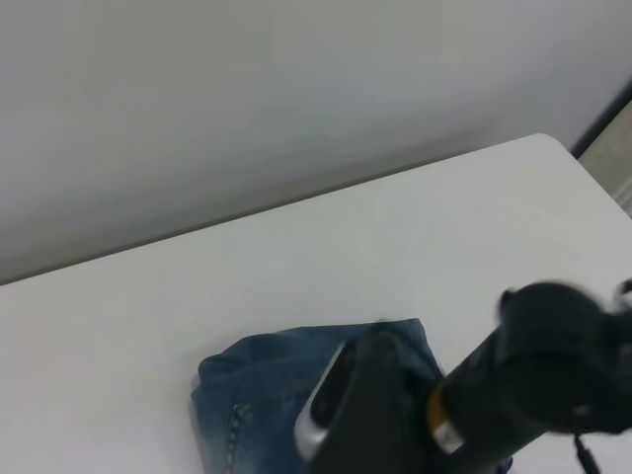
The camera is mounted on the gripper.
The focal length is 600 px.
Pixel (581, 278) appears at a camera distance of 0.794 m.
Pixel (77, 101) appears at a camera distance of 0.553 m.
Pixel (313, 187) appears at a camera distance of 0.861 m.
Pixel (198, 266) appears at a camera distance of 0.670 m.
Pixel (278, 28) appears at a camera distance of 0.598 m.
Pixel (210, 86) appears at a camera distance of 0.617 m.
